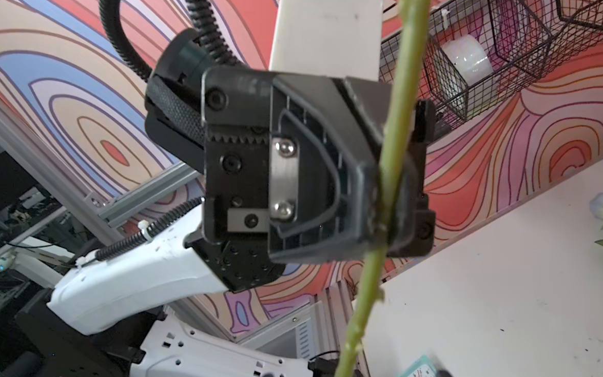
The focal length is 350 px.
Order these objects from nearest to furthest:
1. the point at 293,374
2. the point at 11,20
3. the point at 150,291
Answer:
the point at 150,291
the point at 293,374
the point at 11,20

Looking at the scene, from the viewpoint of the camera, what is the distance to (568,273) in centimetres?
47.8

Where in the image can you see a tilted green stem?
(408, 47)

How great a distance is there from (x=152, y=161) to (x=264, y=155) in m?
0.53

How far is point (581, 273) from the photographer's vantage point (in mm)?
467

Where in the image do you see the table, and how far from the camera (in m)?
[515,286], 0.512 m

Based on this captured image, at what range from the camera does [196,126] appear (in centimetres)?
20.8

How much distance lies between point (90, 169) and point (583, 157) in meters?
0.95

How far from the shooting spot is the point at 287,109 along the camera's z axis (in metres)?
0.12

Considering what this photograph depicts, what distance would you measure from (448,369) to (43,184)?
0.68 meters

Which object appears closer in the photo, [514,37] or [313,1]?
[313,1]

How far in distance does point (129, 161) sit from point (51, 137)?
0.360 ft

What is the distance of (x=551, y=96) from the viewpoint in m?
0.61

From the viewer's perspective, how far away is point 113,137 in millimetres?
605

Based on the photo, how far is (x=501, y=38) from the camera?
1.776ft

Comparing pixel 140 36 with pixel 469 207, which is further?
pixel 469 207

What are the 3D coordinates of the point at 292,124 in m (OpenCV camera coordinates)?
(-0.002, -0.021, 0.124)

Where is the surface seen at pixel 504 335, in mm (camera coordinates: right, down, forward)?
(301, 205, 469)

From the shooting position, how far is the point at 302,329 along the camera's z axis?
709 mm
